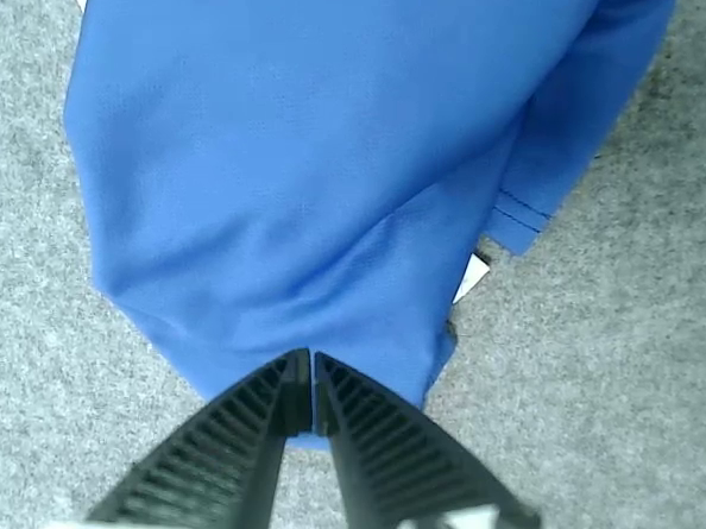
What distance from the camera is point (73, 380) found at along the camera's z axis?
283 mm

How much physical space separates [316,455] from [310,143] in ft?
0.517

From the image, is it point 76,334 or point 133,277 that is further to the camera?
point 76,334

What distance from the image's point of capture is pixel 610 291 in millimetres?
223

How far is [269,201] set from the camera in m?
0.192

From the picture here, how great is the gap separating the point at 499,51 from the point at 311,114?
0.063 meters

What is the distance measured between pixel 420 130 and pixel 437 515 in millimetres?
130

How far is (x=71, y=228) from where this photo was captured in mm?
267

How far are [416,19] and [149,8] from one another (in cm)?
8.6

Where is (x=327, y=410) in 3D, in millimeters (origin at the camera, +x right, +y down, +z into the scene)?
(-6, 33, 120)

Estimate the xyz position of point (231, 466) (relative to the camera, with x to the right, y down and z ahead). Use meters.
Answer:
(-0.021, 0.035, 0.091)

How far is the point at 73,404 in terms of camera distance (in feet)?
0.938

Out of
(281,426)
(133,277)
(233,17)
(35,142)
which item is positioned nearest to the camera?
(281,426)

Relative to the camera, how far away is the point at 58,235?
26.9 centimetres

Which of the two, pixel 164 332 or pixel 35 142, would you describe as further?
pixel 35 142

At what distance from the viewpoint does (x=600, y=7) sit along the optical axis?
0.181 meters

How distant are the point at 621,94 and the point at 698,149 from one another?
0.142 feet

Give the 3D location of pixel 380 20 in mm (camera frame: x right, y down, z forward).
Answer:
(9, -77, 172)

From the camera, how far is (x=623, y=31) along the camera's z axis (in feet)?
0.597

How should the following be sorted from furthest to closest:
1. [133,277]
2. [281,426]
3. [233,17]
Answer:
[133,277], [233,17], [281,426]

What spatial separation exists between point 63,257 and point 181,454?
0.702 ft

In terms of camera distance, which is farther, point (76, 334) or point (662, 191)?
point (76, 334)

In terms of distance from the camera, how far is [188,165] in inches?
7.45
